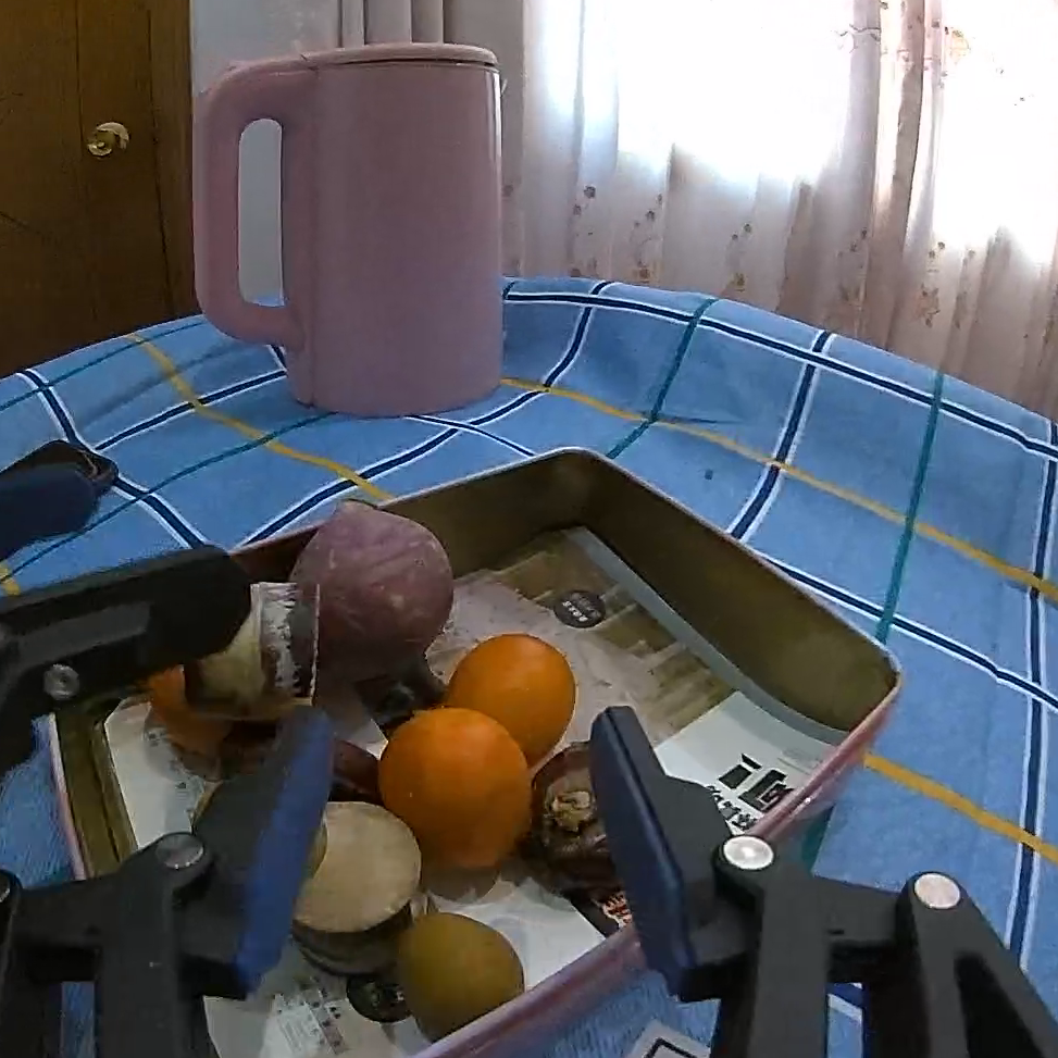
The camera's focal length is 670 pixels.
The fruit at (451, 770) has a width of 1.2 in.
